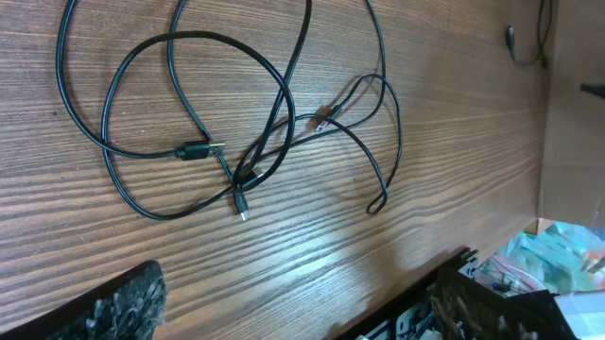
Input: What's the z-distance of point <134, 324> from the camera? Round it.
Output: The estimated depth of point <134, 324> from the camera is 3 in.
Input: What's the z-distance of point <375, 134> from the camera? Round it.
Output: The estimated depth of point <375, 134> from the camera is 14 in.
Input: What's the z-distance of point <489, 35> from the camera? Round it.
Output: The estimated depth of point <489, 35> from the camera is 19 in.
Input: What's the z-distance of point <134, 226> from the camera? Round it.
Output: The estimated depth of point <134, 226> from the camera is 8 in.
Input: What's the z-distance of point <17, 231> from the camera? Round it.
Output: The estimated depth of point <17, 231> from the camera is 7 in.
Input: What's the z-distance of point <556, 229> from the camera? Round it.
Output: The estimated depth of point <556, 229> from the camera is 79 in.
